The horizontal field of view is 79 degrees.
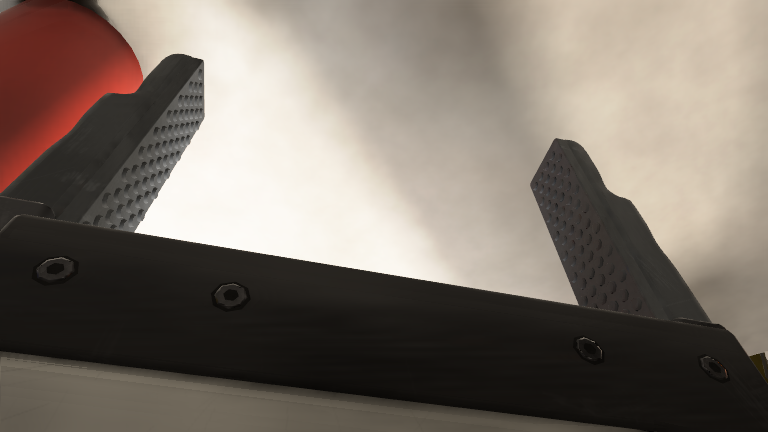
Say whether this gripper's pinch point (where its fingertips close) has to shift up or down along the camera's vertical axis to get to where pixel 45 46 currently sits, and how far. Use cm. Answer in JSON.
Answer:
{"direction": "up", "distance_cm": 2.6}

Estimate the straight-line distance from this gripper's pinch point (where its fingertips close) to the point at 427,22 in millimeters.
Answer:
55

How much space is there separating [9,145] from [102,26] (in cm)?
7.1

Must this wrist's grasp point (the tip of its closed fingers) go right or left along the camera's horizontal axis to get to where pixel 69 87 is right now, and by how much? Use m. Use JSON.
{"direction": "left", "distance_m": 0.100}

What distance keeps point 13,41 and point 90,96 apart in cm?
2.4

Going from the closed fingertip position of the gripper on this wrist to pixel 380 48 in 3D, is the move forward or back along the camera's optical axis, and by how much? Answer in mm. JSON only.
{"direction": "forward", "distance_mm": 33}

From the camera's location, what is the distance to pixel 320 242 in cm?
25.0

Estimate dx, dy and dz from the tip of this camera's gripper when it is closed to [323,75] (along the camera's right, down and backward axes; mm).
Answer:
(-24, -29, -40)

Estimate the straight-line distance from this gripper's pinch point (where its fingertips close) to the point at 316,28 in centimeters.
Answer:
5.7

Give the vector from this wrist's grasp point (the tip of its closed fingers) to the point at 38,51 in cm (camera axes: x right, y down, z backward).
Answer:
(-10.7, -2.3, 0.5)

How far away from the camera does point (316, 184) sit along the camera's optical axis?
0.738 ft

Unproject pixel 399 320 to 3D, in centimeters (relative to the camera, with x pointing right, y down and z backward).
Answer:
(0.2, 1.4, -6.3)

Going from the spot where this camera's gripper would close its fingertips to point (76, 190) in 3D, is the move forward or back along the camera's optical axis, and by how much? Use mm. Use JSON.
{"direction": "back", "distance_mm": 66}

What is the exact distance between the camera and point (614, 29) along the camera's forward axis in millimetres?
178

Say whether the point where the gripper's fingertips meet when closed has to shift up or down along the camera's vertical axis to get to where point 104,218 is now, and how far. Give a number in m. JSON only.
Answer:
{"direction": "down", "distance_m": 0.029}

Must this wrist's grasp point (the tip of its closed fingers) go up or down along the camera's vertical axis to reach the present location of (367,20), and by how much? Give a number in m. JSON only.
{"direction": "up", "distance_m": 0.045}

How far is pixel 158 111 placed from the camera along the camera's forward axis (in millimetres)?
110

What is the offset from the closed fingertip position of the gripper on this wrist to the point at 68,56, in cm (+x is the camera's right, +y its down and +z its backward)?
(-10.3, -2.4, -0.3)

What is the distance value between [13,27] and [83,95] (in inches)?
1.10

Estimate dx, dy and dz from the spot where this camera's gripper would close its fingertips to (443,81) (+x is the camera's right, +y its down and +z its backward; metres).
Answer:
(0.025, -0.027, -0.041)
